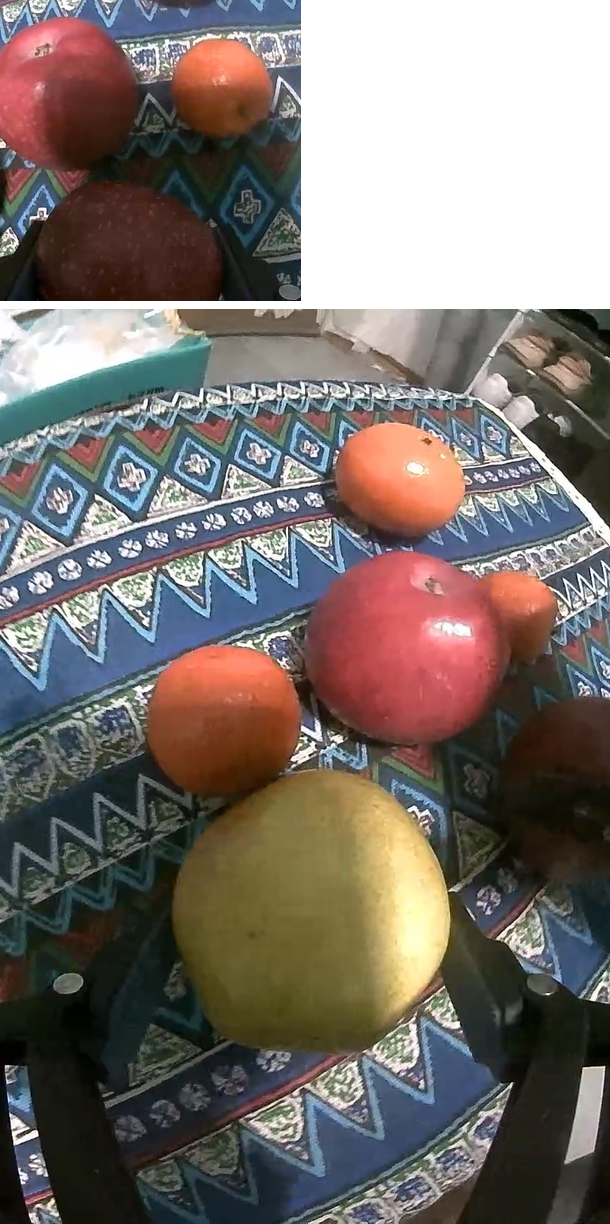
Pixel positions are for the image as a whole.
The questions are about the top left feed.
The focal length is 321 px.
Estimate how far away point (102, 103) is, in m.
0.12
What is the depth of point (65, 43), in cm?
12.4
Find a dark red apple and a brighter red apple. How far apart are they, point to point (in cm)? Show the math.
Dark red apple: pixel (129, 274), depth ≈ 8.3 cm
Brighter red apple: pixel (61, 93), depth ≈ 11.9 cm
Gap in the image plane ≈ 6.1 cm
Depth gap = 11.9 − 8.3 = 3.6 cm
Straight-line distance = √(gap in the image plane² + depth gap²) = √(6.1² + 3.6²) = 7.1 cm
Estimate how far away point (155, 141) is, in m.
0.17
